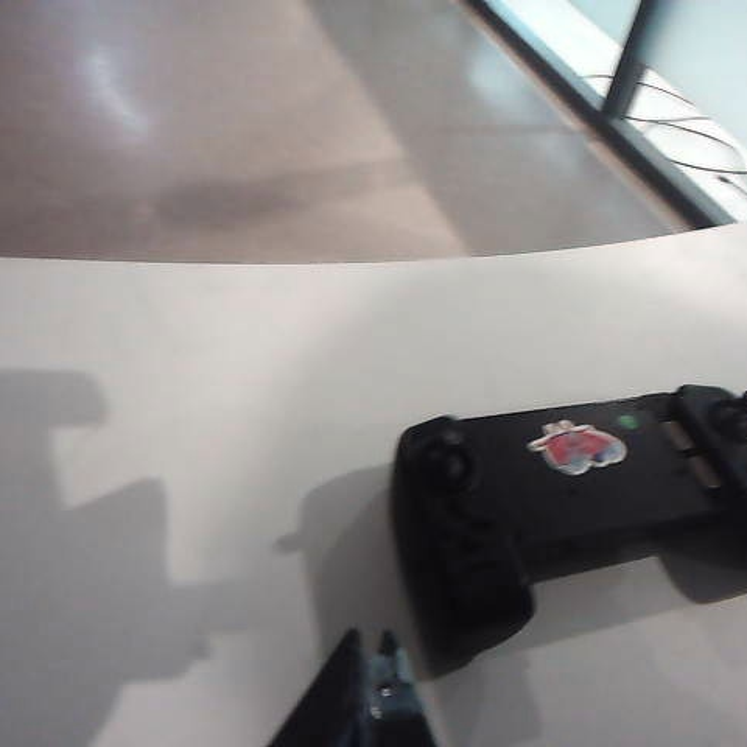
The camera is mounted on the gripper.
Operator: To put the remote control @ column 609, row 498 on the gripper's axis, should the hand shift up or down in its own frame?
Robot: It's down.
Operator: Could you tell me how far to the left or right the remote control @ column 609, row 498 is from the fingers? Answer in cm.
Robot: Something like 9.5 cm right.
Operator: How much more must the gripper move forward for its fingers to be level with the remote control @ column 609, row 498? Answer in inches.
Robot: 8.6 in more.
